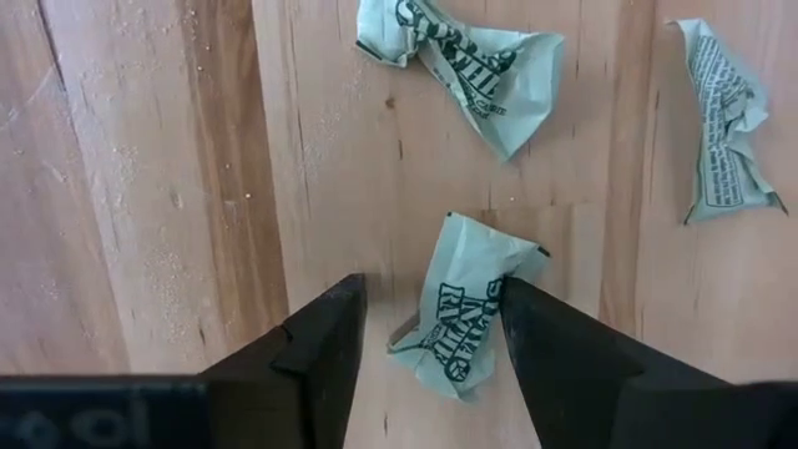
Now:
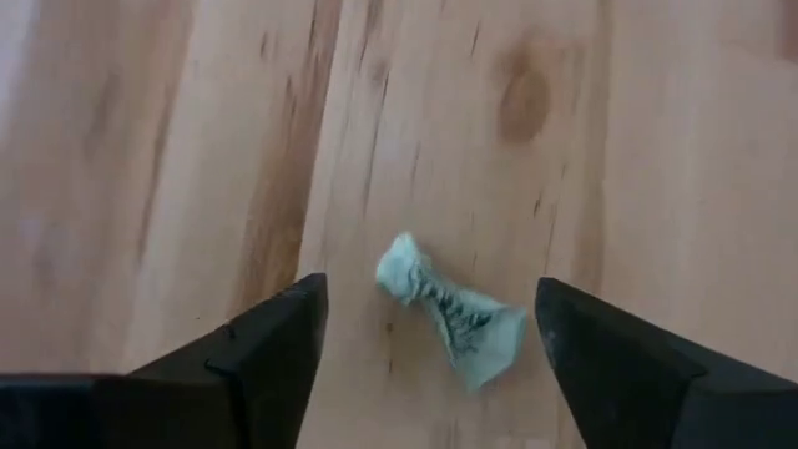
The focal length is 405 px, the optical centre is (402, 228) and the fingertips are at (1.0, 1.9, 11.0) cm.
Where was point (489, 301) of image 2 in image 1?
[511, 35]
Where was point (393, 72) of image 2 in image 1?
out of view
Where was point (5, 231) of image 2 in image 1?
out of view
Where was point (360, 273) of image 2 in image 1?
[338, 42]
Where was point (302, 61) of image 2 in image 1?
out of view
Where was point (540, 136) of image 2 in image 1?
out of view
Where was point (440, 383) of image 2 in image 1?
[463, 155]
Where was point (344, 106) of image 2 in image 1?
out of view
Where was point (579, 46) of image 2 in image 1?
out of view
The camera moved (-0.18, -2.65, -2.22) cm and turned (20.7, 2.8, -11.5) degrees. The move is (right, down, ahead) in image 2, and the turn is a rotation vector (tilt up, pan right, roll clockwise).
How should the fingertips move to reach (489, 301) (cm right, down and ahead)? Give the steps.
Same point in image 1: (511, 35)
Lens distortion: small
Corrected for the turn = (511, 35) rotated by (-20.7, -2.8, 11.5) degrees = (500, 215)
Disparity in y = 215 − 301 = -86 px
Pixels from centre = 215 − 228 = -13 px
Depth = (focal length × move down − pixels from centre × move ahead) / disparity = (405 × (-2.65) − (-13) × (-2.22)) / (-86) = (-1073.25 − 28.86) / (-86) = -1102.11 / (-86) = 12.8 cm
Right of the camera = (x − centre x) × depth / focal length = (489 − 402) × 12.8 / 405 = 2.7 cm
Down from the camera = (y − centre y) × depth / focal length = (301 − 228) × 12.8 / 405 = 2.3 cm
From the fingertips = (right, down, depth) − fingertips = (2.7, 2.3, 12.8) − (1.0, 1.9, 11.0) = (1.7, 0.4, 1.8) cm
If I closed now, would that point be between the fingertips? no
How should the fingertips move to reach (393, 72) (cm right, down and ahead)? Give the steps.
Same point in image 1: out of view, so can't triangulate
Depth ≈ 14.3 cm
Right of the camera = (x − centre x) × depth / focal length = (393 − 402) × 14.3 / 405 = -0.3 cm
Down from the camera = (y − centre y) × depth / focal length = (72 − 228) × 14.3 / 405 = -5.5 cm
From the fingertips = (right, down, depth) − fingertips = (-0.3, -5.5, 14.3) − (1.0, 1.9, 11.0) = (-1.3, -7.4, 3.3) cm
If I closed now, would that point be between the fingertips? no
